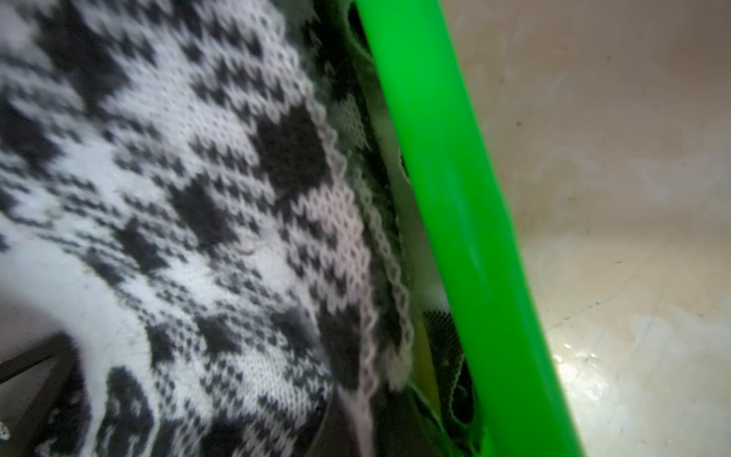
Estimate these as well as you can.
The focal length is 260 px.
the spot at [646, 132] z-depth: 4.1 in.
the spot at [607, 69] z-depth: 4.2 in.
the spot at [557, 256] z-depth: 4.9 in.
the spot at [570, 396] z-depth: 5.1 in.
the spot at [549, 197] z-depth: 4.8 in.
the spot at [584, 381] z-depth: 4.9 in.
